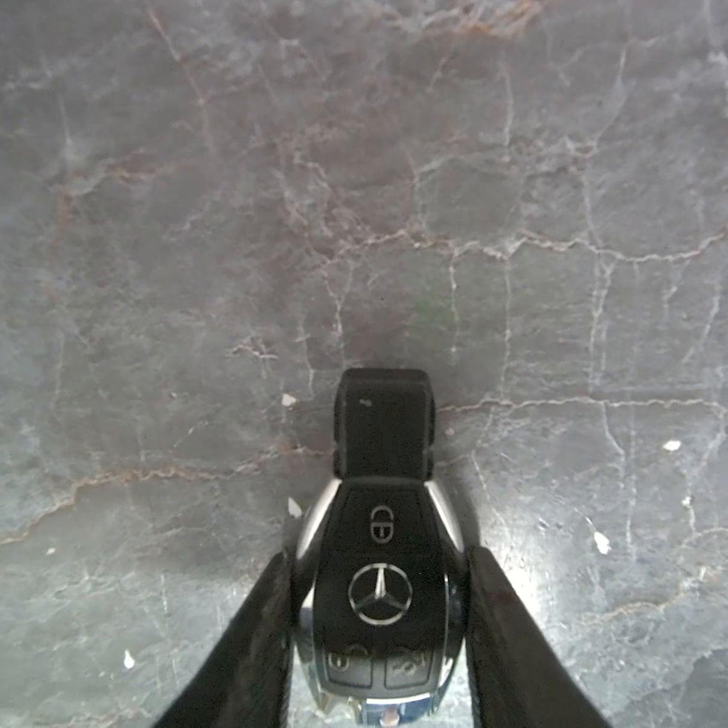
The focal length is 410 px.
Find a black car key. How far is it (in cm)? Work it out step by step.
Pixel: (380, 587)
Endpoints: (298, 547), (463, 547)
Apparent span = 463 - 298 = 165 px
Physical span ≈ 3.4 cm
Distance = focal length · physical span / apparent span = 410 · 3.4 / 165 = 8.4 cm
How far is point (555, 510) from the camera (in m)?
0.092
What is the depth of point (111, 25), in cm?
7.6
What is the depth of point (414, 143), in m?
0.080
